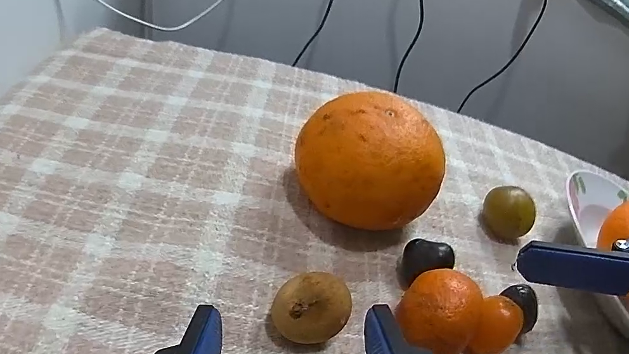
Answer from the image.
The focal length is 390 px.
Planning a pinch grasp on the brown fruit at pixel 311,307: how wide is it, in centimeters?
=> 2.7 cm.
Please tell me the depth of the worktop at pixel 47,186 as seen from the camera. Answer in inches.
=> 6.3 in.
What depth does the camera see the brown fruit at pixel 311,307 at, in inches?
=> 5.2 in.
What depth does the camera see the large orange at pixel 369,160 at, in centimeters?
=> 15.8 cm.
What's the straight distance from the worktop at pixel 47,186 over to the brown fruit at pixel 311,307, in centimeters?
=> 13.6 cm.
